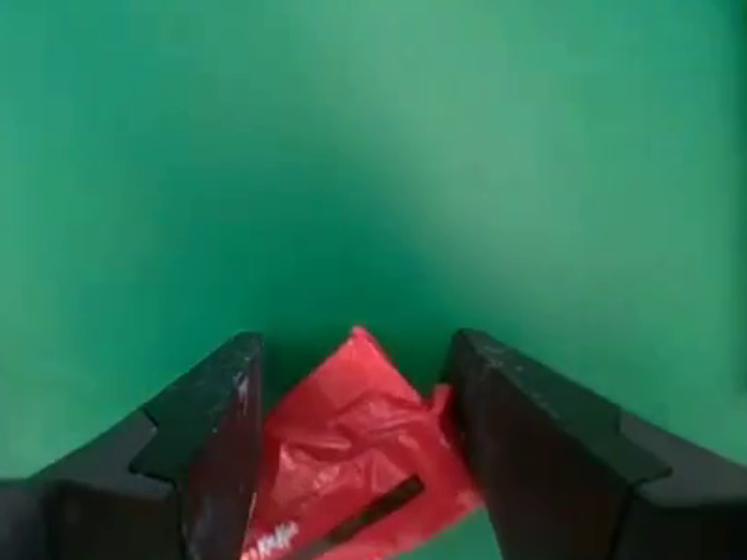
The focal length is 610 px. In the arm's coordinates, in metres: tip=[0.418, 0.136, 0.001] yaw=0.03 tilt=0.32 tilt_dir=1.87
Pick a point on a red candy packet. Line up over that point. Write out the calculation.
Red candy packet: at (366, 482)
Spot straight below the gripper: (364, 360)
Gap right in the picture ≈ 0.000 m
Gap up in the picture ≈ -0.019 m
Picture right, in the arm's axes = (cos(yaw), sin(yaw)) = (cos(0.03), sin(0.03)) = (1.000, 0.030)
Picture up, in the arm's axes = (-sin(yaw), cos(yaw)) = (-0.030, 1.000)
Move = gap right × picture right + gap up × picture up = 0.000 × (1.000, 0.030) + (-0.019) × (-0.030, 1.000) = (0.001, -0.019) m
Goal = tip + move = (0.418, 0.136) + (0.001, -0.019) = (0.419, 0.117) m
Length of the move = √(0.001² + (-0.019)²) = 0.019 m
Lined up before moving (within 0.02 m)? 0.019 < 0.02, so yes
